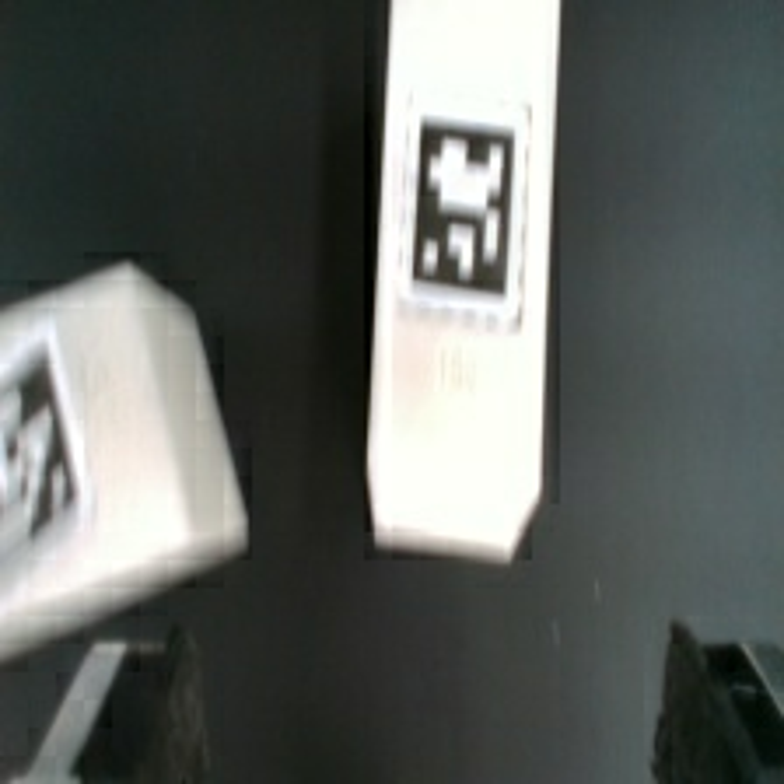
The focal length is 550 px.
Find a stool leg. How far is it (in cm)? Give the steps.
Pixel: (467, 299)
Edges: (375, 278), (546, 282)
Span in pixels = √((546 - 375)² + (282 - 278)²) = 171 px
True span ≈ 3.6 cm
Distance = focal length × true span / span in pixels = 550 × 3.6 / 171 = 11.6 cm
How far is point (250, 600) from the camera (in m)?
0.148
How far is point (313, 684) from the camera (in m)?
0.146
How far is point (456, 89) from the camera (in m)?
0.119
